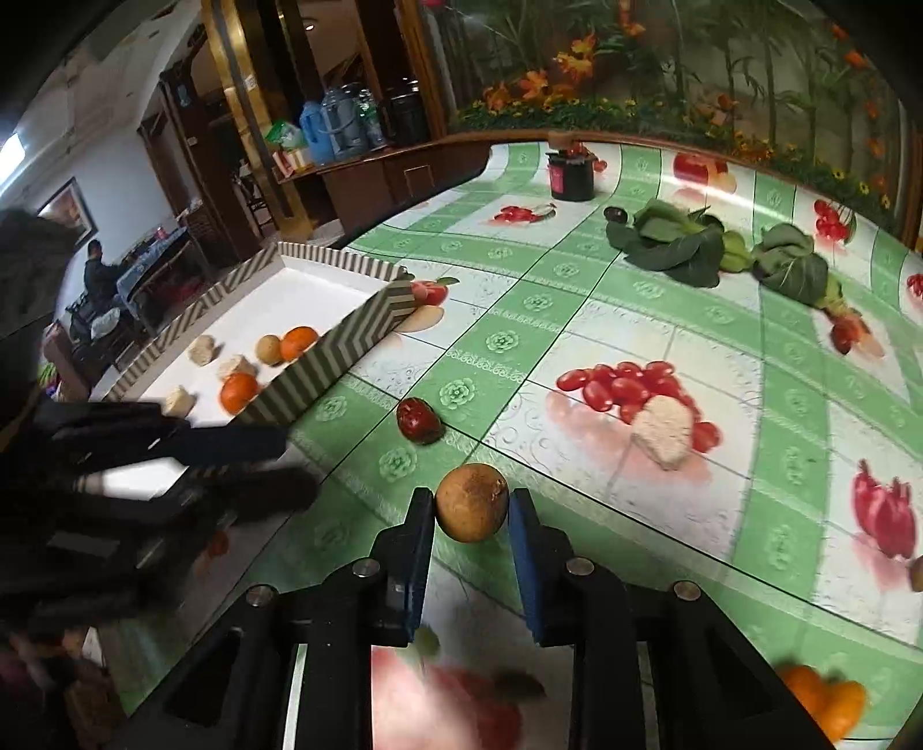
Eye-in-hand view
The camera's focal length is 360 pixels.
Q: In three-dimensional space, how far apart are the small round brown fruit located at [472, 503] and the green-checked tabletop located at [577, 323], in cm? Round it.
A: 16cm
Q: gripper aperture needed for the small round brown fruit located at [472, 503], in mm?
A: 24mm
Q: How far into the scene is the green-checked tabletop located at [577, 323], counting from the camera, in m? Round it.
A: 0.23m
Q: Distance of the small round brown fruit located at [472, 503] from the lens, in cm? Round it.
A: 11cm
